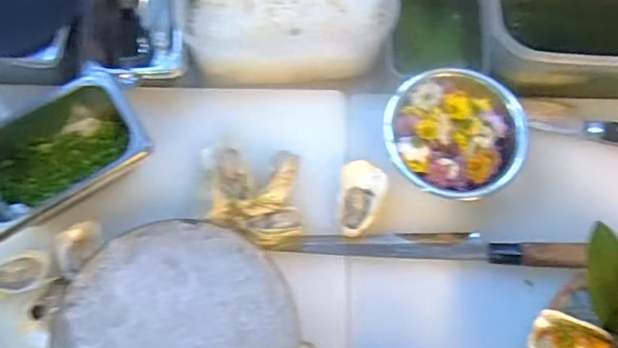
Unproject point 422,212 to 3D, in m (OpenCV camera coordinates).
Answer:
(0.118, 0.041, 0.581)

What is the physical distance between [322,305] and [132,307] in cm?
17.7

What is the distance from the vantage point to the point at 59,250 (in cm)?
54.7

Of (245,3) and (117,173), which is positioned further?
(245,3)

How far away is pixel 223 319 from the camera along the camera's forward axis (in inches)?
19.33

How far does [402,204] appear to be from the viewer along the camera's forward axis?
1.896 ft

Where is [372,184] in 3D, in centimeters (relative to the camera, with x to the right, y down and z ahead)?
(6.6, 1.2, 57.7)

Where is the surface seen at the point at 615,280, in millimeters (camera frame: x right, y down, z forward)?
(246, 86, 447)

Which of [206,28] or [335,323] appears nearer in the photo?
[335,323]

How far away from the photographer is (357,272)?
1.839ft

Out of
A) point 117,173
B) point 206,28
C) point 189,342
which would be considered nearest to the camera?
point 189,342

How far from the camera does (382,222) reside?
57.2 cm

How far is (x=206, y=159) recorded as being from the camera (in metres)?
0.585

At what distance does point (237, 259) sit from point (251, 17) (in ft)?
0.853

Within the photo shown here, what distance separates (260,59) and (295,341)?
0.957 ft

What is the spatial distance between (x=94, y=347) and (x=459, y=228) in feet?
1.223

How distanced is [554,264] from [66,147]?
0.503 meters

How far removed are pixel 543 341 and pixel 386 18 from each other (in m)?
0.349

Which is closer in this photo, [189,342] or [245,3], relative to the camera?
[189,342]

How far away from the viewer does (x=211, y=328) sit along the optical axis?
1.595 feet

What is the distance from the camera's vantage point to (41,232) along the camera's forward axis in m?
0.537

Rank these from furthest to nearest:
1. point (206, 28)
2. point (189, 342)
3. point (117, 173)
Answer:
1. point (206, 28)
2. point (117, 173)
3. point (189, 342)

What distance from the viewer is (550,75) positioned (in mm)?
625
